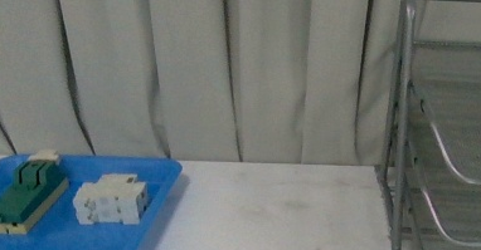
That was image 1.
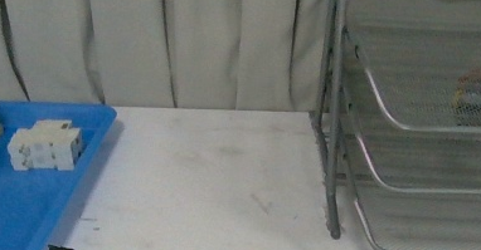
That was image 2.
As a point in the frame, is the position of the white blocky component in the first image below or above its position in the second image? Below
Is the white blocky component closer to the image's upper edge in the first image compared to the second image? No
